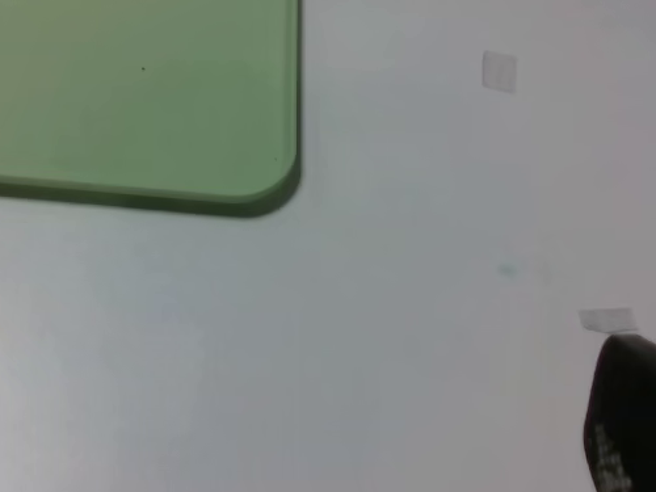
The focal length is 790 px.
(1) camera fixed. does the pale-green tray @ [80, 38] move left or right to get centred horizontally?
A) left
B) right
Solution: B
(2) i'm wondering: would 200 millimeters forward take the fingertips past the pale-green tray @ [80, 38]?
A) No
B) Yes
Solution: A
